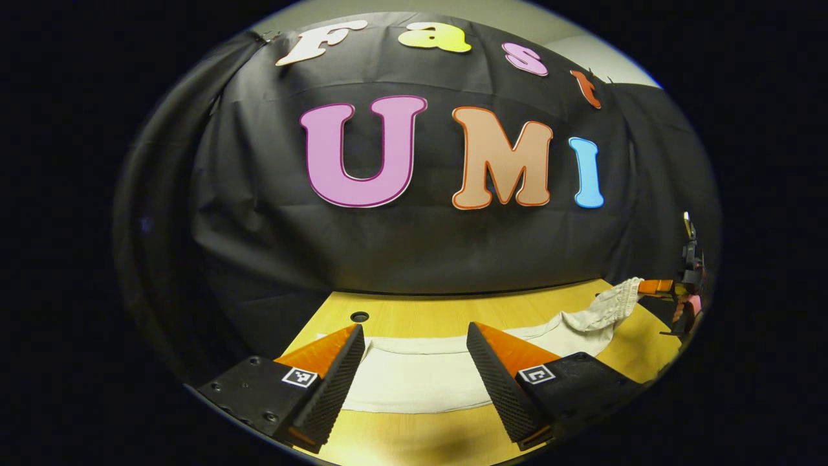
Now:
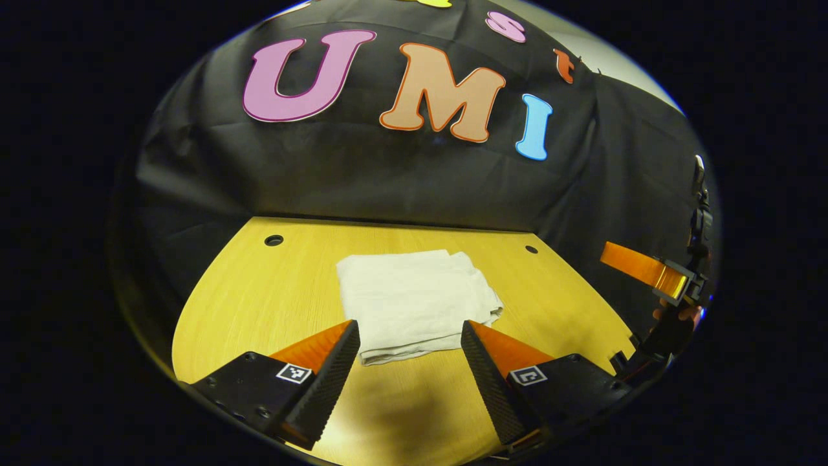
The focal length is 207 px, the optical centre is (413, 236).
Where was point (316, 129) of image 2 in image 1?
[393, 214]
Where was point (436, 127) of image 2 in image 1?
[503, 199]
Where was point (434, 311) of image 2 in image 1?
hidden
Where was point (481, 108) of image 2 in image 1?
[539, 168]
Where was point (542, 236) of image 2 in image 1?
[609, 279]
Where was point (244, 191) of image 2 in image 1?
[323, 269]
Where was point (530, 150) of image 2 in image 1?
[588, 199]
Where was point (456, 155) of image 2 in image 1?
[523, 221]
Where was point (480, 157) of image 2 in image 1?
[545, 218]
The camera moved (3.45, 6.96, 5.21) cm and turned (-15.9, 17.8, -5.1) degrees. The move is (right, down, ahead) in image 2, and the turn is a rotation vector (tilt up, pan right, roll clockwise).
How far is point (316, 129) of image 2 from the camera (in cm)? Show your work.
Match in image 1: (393, 214)
Lens distortion: too large to triangulate
Depth by eye ~ 36.7 cm
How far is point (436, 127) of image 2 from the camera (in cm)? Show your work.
Match in image 1: (503, 199)
Lens distortion: too large to triangulate
Depth by eye ~ 43.2 cm
